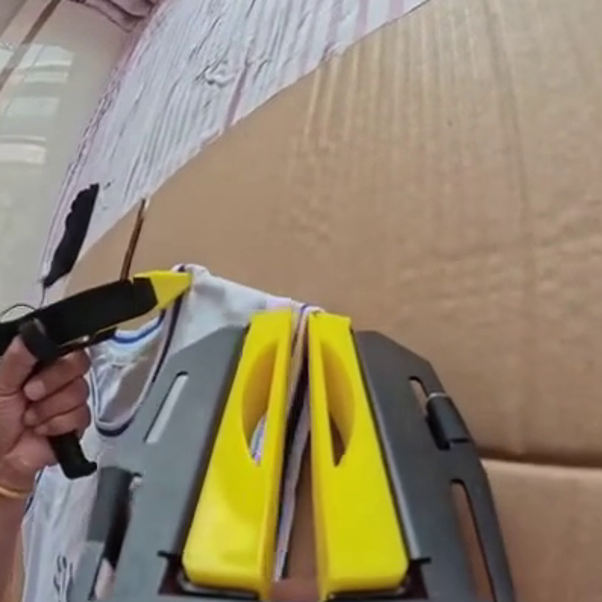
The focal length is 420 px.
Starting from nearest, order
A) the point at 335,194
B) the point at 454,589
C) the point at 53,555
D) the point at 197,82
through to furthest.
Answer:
the point at 454,589 < the point at 335,194 < the point at 53,555 < the point at 197,82

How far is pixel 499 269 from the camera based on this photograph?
0.14 m

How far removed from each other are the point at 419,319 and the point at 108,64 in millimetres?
1975

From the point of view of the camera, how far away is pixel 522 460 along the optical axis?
4.44 inches

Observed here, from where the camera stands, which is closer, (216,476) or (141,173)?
(216,476)

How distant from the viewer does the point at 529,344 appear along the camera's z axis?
0.12 m

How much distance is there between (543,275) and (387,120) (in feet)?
0.39

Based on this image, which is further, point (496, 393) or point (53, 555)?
point (53, 555)

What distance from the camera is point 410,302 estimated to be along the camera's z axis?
0.16 meters

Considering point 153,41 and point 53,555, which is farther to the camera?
point 153,41

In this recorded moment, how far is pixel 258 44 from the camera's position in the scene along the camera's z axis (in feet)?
1.53

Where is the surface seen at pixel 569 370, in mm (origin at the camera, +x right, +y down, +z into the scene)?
(79, 20, 110)

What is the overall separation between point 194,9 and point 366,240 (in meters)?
1.01

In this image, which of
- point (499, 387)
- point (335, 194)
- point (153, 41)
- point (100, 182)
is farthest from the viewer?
point (153, 41)

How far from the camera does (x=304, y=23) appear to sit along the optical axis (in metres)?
0.38

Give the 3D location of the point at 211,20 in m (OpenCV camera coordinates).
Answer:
(-0.164, -0.525, 0.694)

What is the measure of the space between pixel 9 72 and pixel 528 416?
2000 mm

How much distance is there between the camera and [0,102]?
131.7 centimetres

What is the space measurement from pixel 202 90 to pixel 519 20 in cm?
51.9

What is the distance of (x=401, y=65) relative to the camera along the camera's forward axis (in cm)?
20.6

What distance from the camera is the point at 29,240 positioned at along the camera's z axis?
1.29 meters

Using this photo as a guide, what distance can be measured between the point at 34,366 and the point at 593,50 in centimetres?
32.3

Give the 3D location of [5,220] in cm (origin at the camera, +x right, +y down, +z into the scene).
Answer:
(-102.2, -29.0, 125.7)
